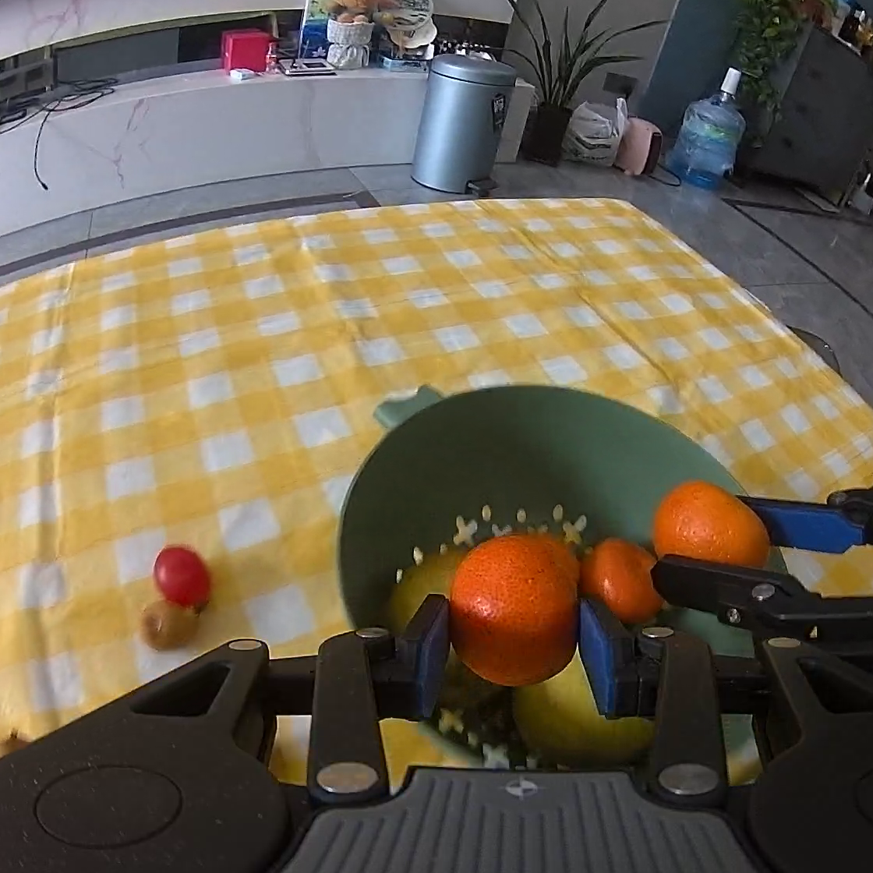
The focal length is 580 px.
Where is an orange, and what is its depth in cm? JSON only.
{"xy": [514, 609], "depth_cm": 14.1}
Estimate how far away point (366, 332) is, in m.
0.414
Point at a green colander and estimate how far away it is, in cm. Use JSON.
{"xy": [440, 450], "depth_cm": 27.3}
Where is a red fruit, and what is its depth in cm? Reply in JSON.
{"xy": [183, 574], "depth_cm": 23.7}
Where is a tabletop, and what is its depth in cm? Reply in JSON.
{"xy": [206, 341], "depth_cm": 37.0}
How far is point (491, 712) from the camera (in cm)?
22.6
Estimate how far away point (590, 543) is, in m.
0.332
